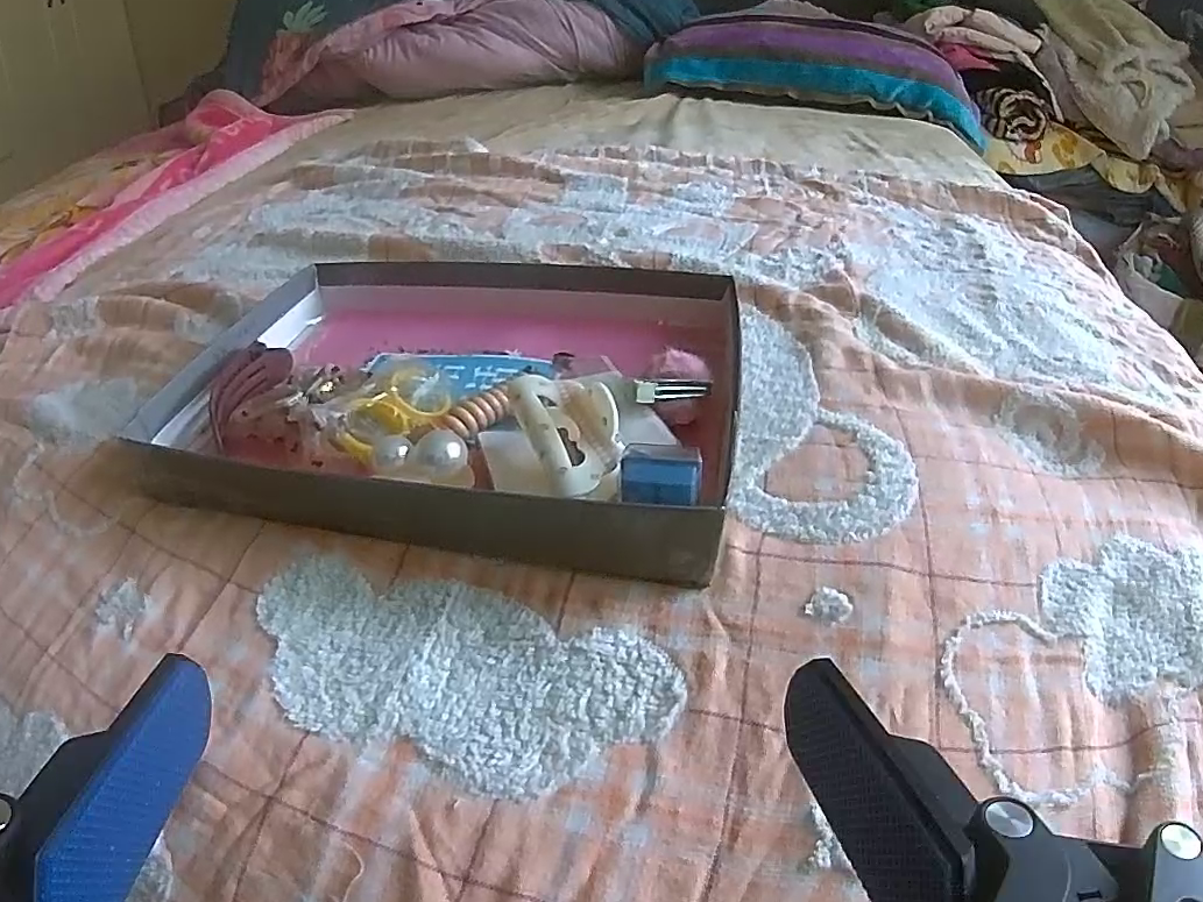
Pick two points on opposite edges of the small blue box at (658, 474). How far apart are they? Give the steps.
Actual size ≈ 3.0 cm
Edge pixels: (621, 473), (700, 477)
Size in the image = √((700 − 621)² + (477 − 473)²) = 79 px
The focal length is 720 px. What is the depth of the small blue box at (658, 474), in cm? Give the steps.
Depth = focal length × actual size / size in the image = 720 × 3.0 / 79 = 27.3 cm
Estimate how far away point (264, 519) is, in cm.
33.8
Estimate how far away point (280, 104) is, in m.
1.35
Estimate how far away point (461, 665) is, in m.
0.27
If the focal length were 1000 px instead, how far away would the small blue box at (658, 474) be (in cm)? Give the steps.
Depth = focal length × actual size / size in the image = 1000 × 3.0 / 79 = 38.0 cm
